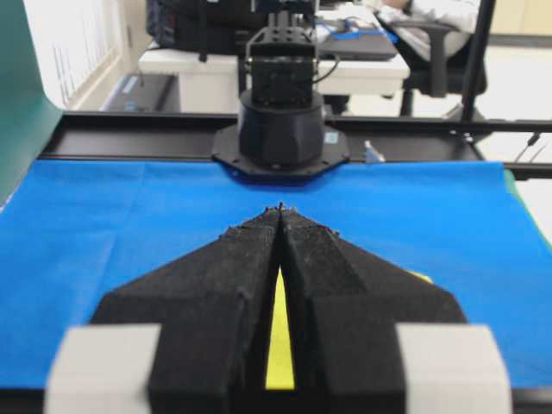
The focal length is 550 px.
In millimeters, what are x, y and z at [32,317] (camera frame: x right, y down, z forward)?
(-235, 115, 549)

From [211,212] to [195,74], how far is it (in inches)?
39.24

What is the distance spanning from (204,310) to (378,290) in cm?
2.8

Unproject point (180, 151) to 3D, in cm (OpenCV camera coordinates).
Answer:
(-13.8, -8.4, 88.6)

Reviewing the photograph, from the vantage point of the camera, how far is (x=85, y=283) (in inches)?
23.41

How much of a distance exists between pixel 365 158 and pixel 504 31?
407.0 cm

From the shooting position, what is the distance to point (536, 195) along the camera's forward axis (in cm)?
82.7

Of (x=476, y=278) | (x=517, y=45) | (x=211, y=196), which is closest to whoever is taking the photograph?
(x=476, y=278)

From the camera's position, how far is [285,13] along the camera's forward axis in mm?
755

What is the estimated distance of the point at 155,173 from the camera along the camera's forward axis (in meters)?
0.82

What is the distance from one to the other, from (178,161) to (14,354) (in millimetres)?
412

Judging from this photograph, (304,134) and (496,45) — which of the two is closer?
(304,134)

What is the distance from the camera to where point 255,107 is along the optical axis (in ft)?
2.55

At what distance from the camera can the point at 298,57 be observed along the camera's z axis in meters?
0.74

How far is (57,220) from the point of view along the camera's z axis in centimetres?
70.8

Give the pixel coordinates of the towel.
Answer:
[280,346]

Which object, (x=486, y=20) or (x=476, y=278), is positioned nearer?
(x=476, y=278)

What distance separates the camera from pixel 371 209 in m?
0.73
